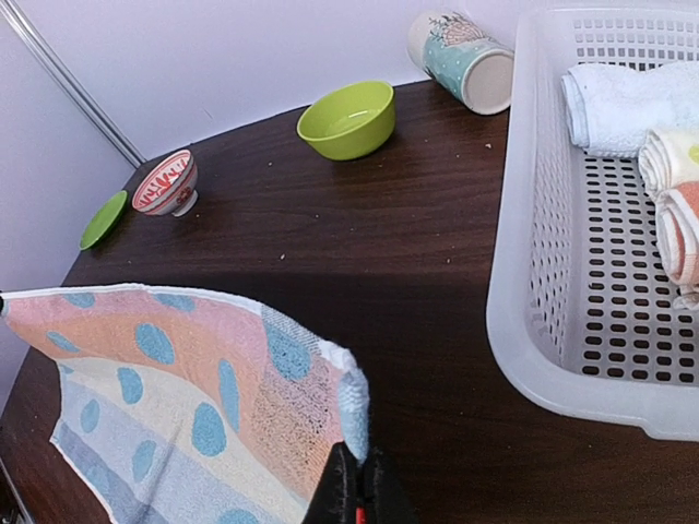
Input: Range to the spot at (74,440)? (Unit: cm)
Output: I'd estimate 31.2 cm.
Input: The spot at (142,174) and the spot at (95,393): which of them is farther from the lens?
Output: I think the spot at (142,174).
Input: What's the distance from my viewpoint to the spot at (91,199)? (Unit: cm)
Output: Estimated at 70.8 cm.
